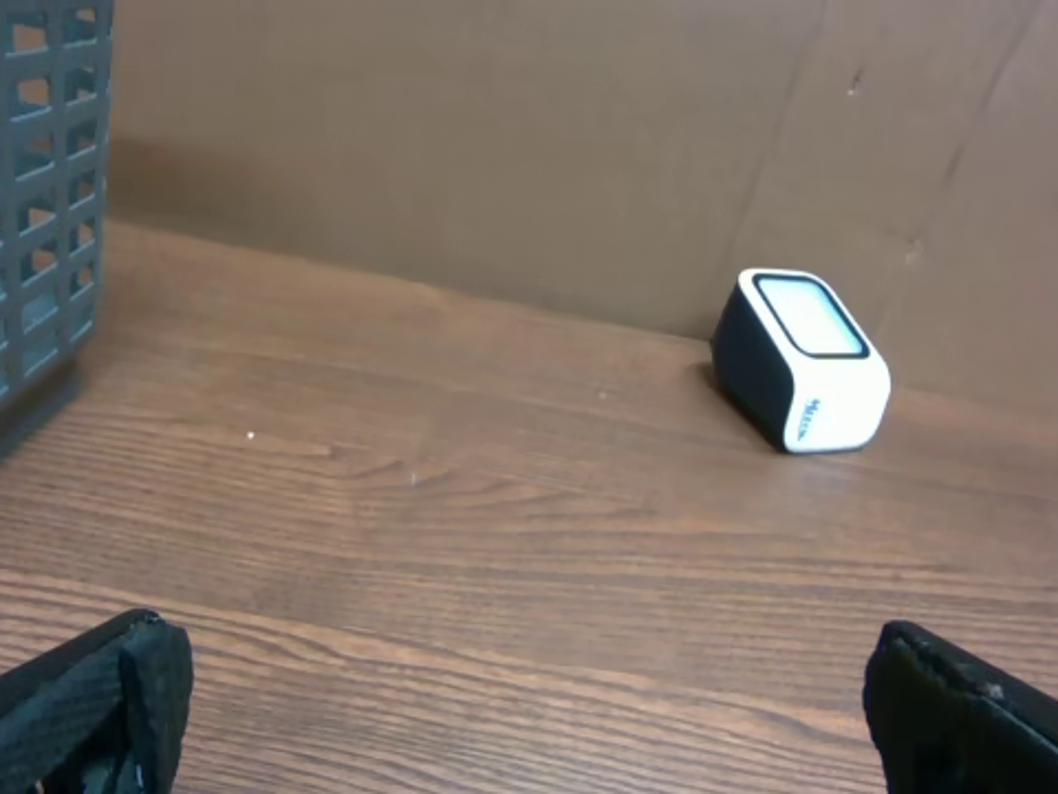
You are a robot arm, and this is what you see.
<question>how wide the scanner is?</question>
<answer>roughly 142mm</answer>
